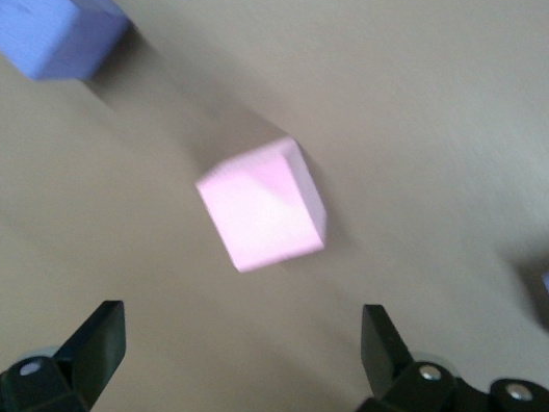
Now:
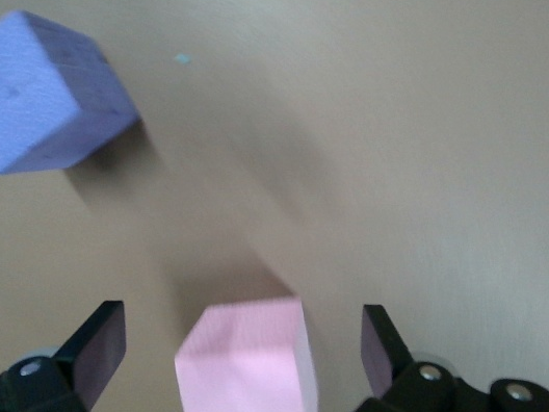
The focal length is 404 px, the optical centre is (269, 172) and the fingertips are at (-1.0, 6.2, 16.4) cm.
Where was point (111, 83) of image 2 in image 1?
out of view
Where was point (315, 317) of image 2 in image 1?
[314, 156]
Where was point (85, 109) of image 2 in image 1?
[83, 9]
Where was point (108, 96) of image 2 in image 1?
[98, 2]
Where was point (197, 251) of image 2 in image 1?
[203, 119]
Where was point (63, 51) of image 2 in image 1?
out of view
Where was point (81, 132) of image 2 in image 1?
[86, 35]
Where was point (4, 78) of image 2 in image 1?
out of view
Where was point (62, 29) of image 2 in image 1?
out of view
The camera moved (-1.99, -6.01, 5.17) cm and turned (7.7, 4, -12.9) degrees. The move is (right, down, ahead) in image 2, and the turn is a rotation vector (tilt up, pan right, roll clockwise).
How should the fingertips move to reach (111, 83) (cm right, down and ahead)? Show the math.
In image 1: out of view, so can't triangulate
Estimated depth ≈ 23.2 cm
Right of the camera = (x - centre x) × depth / focal length = (111 - 269) × 23.2 / 404 = -9.1 cm
Down from the camera = (y - centre y) × depth / focal length = (83 - 172) × 23.2 / 404 = -5.1 cm
Offset = (right, down, depth) - fingertips = (-9.1, -5.1, 23.2) - (-1.0, 6.2, 16.4) = (-8.1, -11.3, 6.8) cm
Between the fingers? no
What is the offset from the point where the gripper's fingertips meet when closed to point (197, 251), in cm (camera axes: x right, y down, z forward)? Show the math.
In image 1: (203, 119)
Lens distortion: small
Without the rotation = (203, 119) rotated by (-7.7, -4, 12.9) degrees = (182, 156)
Disparity in y = 156 - 251 = -95 px
Pixels from centre = 156 - 172 = -16 px
Depth = (focal length × move down - pixels from centre × move ahead) / disparity = (404 × (-6.01) - (-16) × 5.17) / (-95) = (-2428.04 - (-82.72)) / (-95) = -2345.32 / (-95) = 24.7 cm
Right of the camera = (x - centre x) × depth / focal length = (197 - 269) × 24.7 / 404 = -4.4 cm
Down from the camera = (y - centre y) × depth / focal length = (251 - 172) × 24.7 / 404 = 4.8 cm
Offset = (right, down, depth) - fingertips = (-4.4, 4.8, 24.7) - (-1.0, 6.2, 16.4) = (-3.4, -1.4, 8.3) cm
Between the fingers? no
